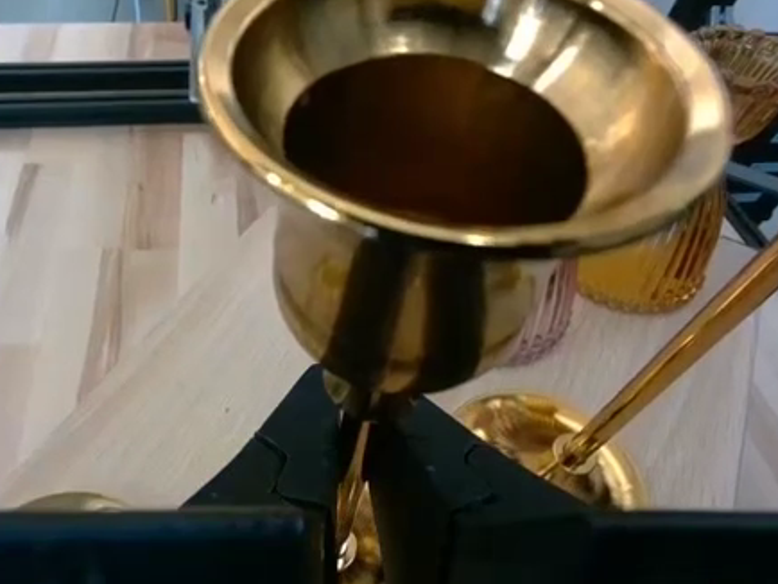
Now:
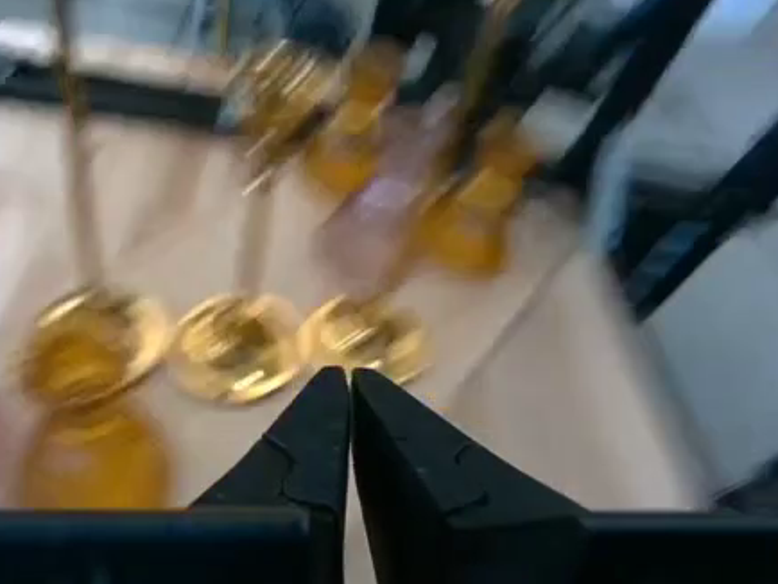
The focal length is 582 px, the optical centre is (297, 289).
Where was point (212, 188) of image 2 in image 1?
[196, 200]
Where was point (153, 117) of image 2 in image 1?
[100, 116]
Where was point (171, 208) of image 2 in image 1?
[147, 240]
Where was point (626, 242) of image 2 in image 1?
hidden
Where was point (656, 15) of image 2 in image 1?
out of view
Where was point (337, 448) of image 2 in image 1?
on the gripper
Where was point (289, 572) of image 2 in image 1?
on the gripper
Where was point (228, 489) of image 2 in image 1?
on the gripper
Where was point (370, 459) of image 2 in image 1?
on the gripper
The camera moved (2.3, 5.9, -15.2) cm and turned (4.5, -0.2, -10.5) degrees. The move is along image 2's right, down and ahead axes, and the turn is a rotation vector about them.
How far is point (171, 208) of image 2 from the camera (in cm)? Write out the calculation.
In image 1: (147, 240)
Lens distortion: small
With the camera's turn undone = (147, 240) rotated by (-4.5, 0.2, 10.5) degrees = (157, 259)
Disparity in y = 259 - 208 = 51 px
Pixels from centre = 259 - 289 = -30 px
Depth = (focal length × move down - pixels from centre × move ahead) / disparity = (582 × 5.9 - (-30) × (-15.2)) / 51 = (3433.8 - 456) / 51 = 2977.8 / 51 = 58.4 cm
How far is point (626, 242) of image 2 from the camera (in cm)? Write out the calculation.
In image 1: hidden, so can't triangulate
Depth by eye ≈ 79.8 cm
